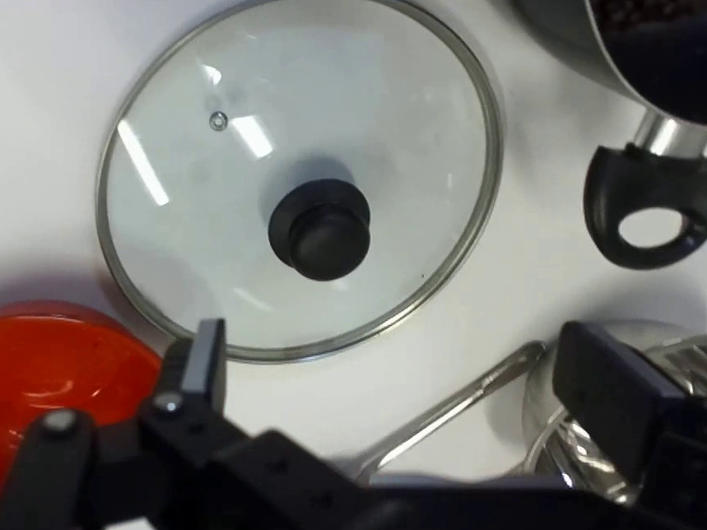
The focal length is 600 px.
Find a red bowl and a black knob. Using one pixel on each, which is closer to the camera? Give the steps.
Red bowl: at (46, 356), depth ≈ 39.0 cm
Black knob: at (320, 216), depth ≈ 31.9 cm
Depths: 31.9 < 39.0
Closer to the camera: black knob
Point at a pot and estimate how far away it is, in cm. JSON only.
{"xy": [675, 42], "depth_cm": 34.2}
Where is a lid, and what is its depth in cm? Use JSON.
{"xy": [302, 163], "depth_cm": 35.5}
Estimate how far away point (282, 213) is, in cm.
32.9
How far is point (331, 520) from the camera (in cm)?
8.2
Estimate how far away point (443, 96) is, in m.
0.352
